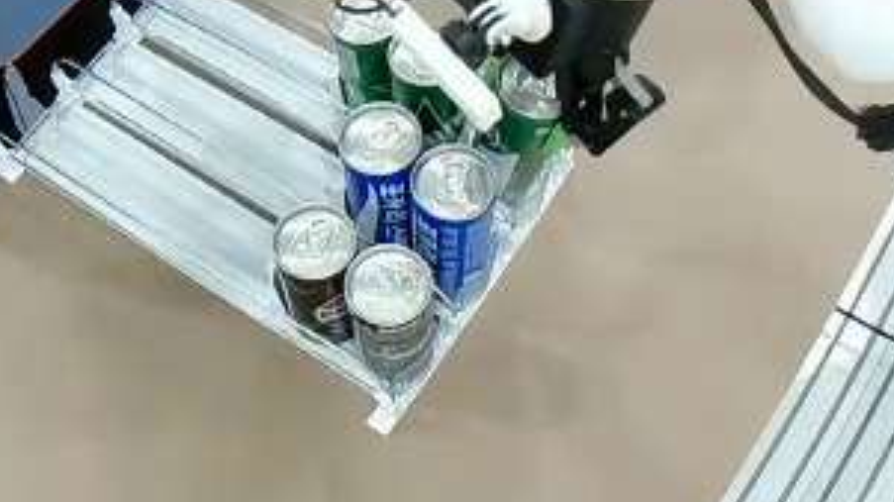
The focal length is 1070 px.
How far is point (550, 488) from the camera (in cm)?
68.5
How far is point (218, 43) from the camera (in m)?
0.857
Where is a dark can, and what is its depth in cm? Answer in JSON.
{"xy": [393, 289], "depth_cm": 62.1}
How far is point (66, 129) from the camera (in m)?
0.841
